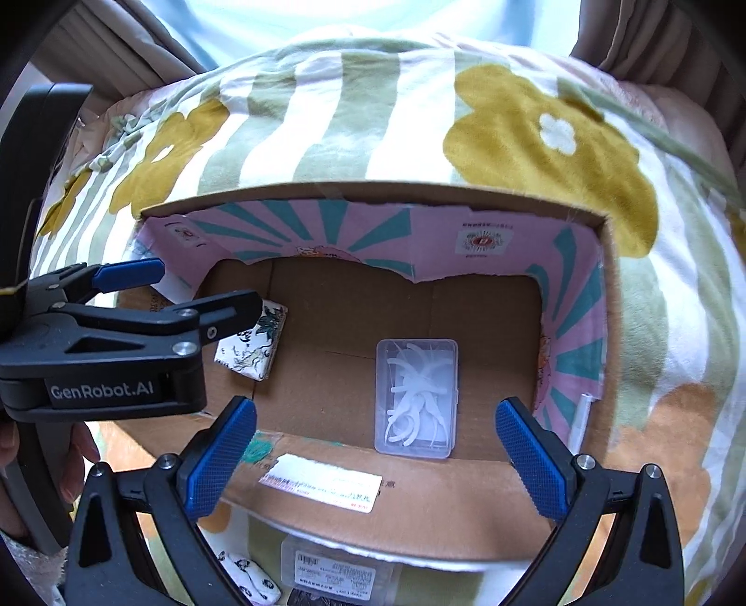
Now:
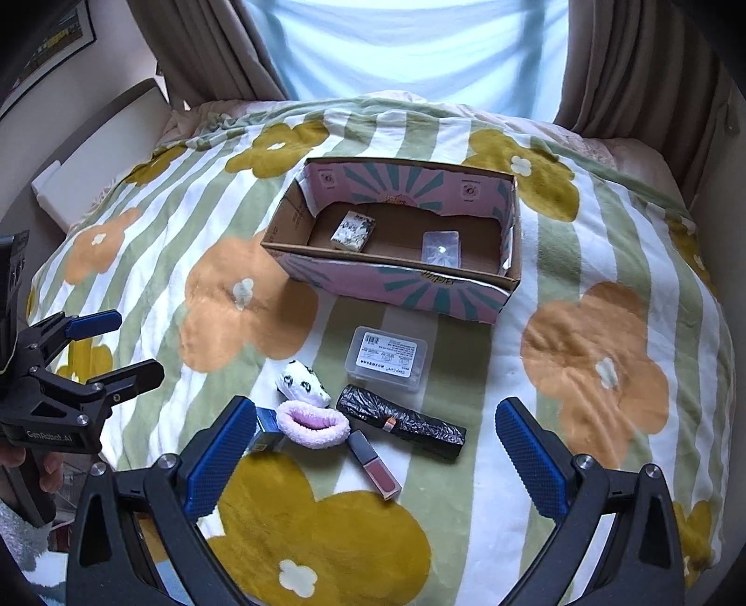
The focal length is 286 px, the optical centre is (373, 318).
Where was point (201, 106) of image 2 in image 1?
[107, 112]
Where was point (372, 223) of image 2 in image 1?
[278, 317]
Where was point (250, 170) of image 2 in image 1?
[128, 207]
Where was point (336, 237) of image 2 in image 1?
[220, 356]
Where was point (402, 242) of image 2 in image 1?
[343, 344]
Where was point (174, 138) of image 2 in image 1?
[82, 160]
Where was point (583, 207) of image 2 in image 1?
[663, 224]
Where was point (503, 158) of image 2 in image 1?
[525, 118]
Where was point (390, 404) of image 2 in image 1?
out of view
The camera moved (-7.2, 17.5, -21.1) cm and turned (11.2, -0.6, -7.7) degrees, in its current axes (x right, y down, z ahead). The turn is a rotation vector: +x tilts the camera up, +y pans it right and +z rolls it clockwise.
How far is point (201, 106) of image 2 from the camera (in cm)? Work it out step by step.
Same point in image 1: (107, 112)
Lens distortion: too large to triangulate
Estimated depth ≈ 77.0 cm
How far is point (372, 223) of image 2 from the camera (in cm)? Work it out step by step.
Same point in image 1: (278, 317)
Lens distortion: small
With the camera's turn undone = (278, 317) rotated by (-11.2, 0.6, 7.7) degrees = (277, 361)
Disparity in y = 361 − 223 = 138 px
Pixels from centre = 361 − 318 = 43 px
Depth = (focal length × move down − pixels from centre × move ahead) ÷ disparity = (286 × 17.5 − 43 × (-21.1)) ÷ 138 = (5005 − (-907.3)) ÷ 138 = 5912.3 ÷ 138 = 42.8 cm
